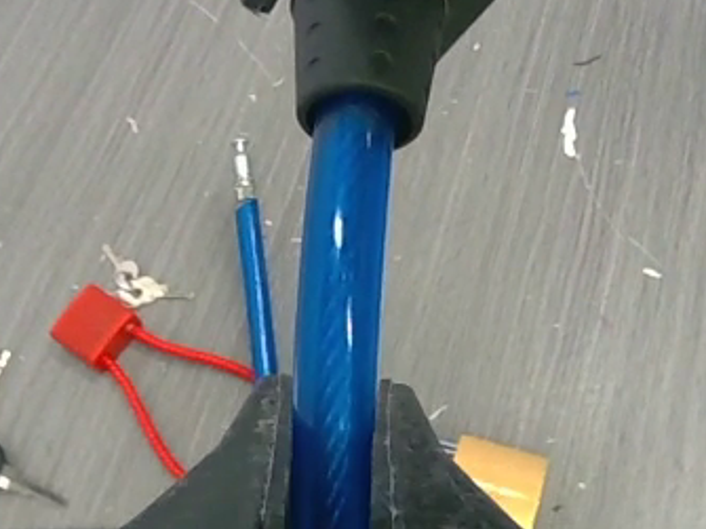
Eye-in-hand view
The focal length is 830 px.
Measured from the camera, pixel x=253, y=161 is 461 mm away.
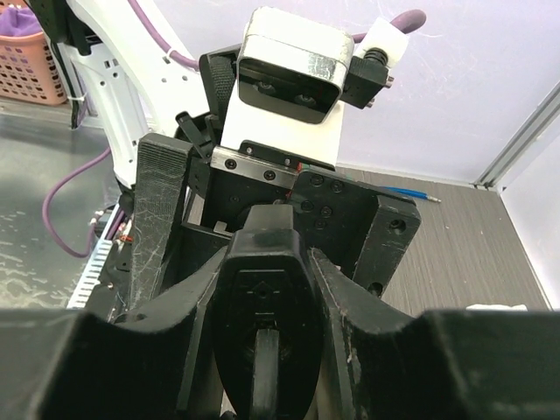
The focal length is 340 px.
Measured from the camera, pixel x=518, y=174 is 787 mm away.
